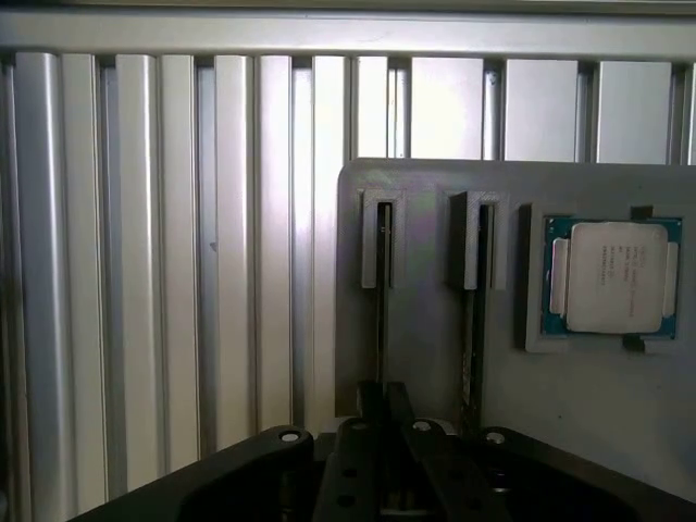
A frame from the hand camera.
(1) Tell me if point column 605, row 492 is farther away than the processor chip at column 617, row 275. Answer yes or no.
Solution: no
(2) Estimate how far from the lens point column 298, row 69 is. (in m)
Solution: Roughly 0.179 metres from the viewpoint.
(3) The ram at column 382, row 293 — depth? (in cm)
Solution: Roughly 16.8 centimetres.
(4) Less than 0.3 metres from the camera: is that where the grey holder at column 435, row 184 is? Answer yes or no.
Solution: yes
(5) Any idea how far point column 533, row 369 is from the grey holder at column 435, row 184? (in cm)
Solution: Somewhere around 8.6 centimetres.
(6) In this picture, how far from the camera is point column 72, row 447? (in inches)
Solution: Depth: 7.2 inches.
